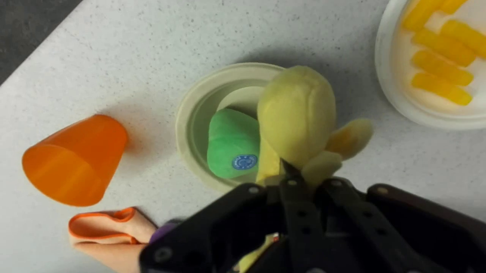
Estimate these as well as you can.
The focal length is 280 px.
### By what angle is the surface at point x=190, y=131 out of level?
about 48°

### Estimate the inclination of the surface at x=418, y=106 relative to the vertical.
about 52°

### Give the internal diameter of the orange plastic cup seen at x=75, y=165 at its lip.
about 72 mm

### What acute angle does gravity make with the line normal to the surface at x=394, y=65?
about 44°

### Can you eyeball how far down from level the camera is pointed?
about 56°

